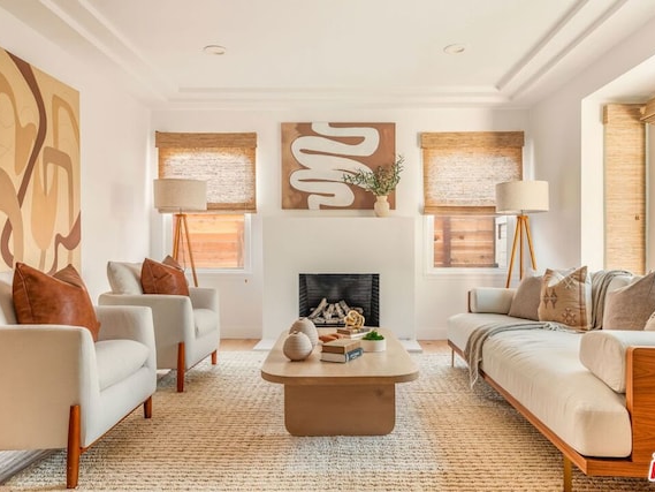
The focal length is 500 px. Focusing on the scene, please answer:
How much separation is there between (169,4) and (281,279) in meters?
2.74

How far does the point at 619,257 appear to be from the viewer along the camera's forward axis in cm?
418

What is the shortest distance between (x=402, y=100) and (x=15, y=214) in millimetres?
3660

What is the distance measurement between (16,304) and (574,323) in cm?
316

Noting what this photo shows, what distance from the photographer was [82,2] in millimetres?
3223

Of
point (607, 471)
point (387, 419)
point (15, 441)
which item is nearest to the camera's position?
point (607, 471)

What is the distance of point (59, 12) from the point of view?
10.8 feet

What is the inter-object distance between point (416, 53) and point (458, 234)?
7.01ft

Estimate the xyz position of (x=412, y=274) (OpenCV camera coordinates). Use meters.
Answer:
(0.88, 0.30, 5.13)

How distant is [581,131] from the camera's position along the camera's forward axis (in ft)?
14.0

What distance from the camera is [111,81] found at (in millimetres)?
4617

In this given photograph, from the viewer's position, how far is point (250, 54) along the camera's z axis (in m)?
4.18

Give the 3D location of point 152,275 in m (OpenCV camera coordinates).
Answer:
(-1.32, 0.23, 3.79)

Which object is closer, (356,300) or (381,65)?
(381,65)

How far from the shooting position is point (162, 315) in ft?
11.2

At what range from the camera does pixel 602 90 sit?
4001 millimetres

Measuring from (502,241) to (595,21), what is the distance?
258 centimetres

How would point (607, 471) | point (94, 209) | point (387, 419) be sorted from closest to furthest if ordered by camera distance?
point (607, 471) < point (387, 419) < point (94, 209)

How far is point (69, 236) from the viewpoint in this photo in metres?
3.89

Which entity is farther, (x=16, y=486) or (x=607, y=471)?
(x=16, y=486)

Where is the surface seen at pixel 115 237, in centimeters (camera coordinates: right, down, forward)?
(-199, -8, 472)

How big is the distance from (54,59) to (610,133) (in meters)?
4.50

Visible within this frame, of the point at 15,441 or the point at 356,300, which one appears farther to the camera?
the point at 356,300
